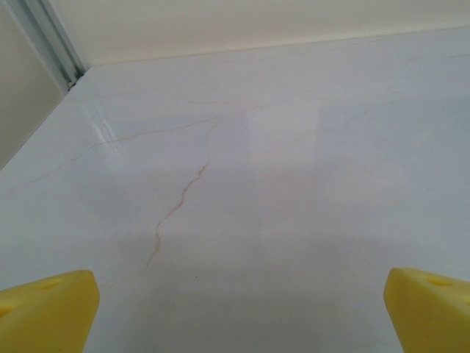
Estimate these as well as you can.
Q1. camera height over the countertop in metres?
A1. The camera is at 0.167 metres.

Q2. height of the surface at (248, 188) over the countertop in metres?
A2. Its height is 0.000 metres.

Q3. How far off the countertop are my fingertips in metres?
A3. The drop is 0.077 metres.

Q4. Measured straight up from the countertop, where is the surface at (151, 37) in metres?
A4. Its height is 0.024 metres.

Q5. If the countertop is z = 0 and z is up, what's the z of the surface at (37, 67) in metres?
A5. Its height is 0.024 metres.

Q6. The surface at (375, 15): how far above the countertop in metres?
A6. Its height is 0.018 metres.

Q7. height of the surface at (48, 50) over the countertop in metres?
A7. It's 0.035 metres up.

